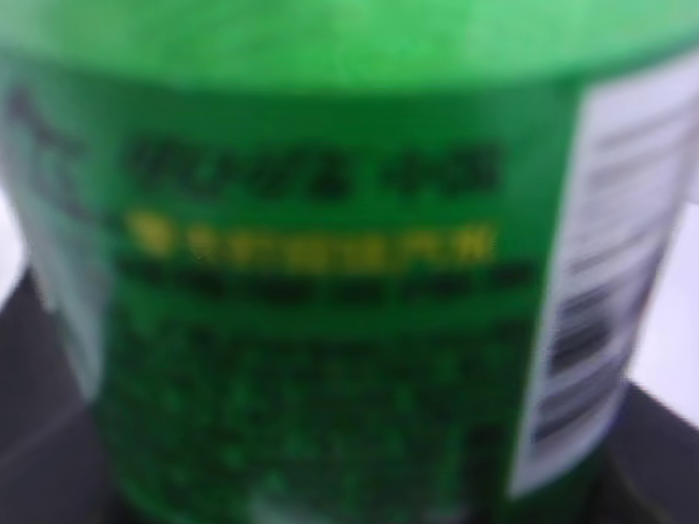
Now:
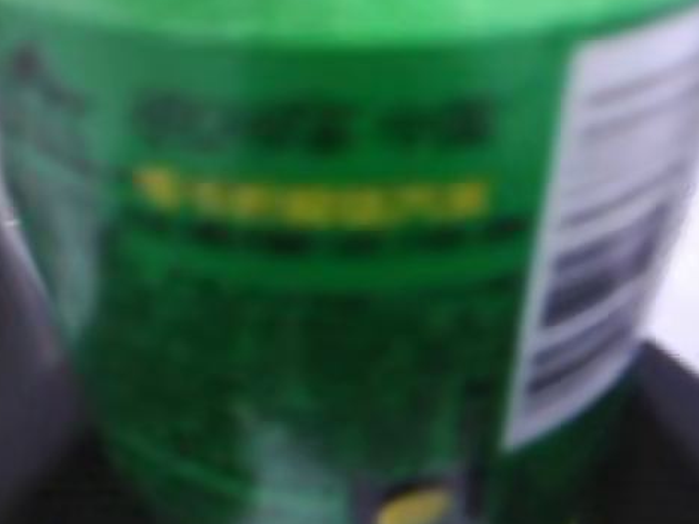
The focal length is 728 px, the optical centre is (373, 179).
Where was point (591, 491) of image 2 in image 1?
on the gripper
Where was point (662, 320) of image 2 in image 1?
hidden
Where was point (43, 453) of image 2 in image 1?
on the gripper
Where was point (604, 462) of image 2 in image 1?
on the gripper
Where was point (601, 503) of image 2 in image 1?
on the gripper
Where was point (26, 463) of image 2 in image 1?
on the gripper
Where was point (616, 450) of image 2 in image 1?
on the gripper
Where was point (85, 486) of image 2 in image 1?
on the gripper
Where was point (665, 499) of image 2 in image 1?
on the gripper
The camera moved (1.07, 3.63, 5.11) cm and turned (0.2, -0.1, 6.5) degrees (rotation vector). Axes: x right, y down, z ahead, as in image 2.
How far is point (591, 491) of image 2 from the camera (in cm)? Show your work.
Match in image 1: it moves with the camera, so can't triangulate
Estimated depth ≈ 6.8 cm
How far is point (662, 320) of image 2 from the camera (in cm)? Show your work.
Match in image 1: hidden, so can't triangulate
Estimated depth ≈ 20.9 cm
